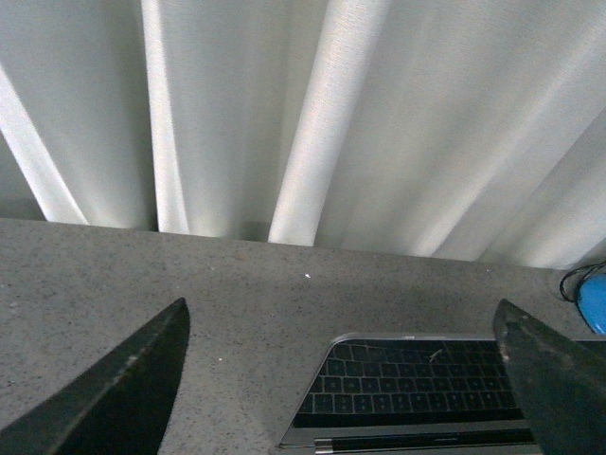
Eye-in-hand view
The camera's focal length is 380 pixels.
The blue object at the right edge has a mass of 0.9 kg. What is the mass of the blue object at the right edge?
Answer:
0.9 kg
What distance is the point at 126,156 from the camera at?
Answer:
38.5 centimetres
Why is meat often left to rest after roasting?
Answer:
Resting helps the meat keep its juices when it is cut.
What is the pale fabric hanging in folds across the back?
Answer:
A curtain
How far away does the white pleated curtain @ 312,114 sit from the point where this was shot?
Answer:
32.3 centimetres
I want the one farther from the camera, the point at 475,64 or the point at 509,340.
Answer:
The point at 475,64
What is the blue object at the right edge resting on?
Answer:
It is resting on the grey speckled surface.
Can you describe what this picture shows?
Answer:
Two dark gripper fingers reach over a grey speckled surface holding a silver-edged black object with a grid pattern and a blue item with a dark cord, with a white curtain behind.
